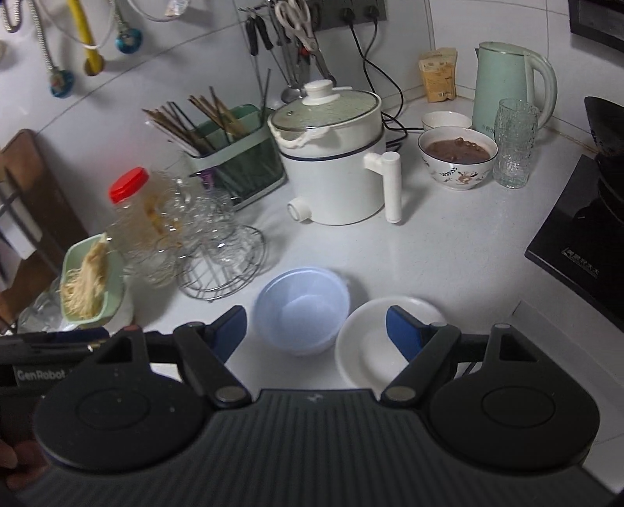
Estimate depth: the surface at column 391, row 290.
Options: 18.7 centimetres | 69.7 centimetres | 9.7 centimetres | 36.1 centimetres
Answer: 36.1 centimetres
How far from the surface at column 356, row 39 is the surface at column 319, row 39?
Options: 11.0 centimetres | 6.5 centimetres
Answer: 11.0 centimetres
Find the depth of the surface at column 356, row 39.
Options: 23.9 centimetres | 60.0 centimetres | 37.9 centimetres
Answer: 60.0 centimetres
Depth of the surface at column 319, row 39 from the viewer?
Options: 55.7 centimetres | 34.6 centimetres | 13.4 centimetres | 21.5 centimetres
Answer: 55.7 centimetres
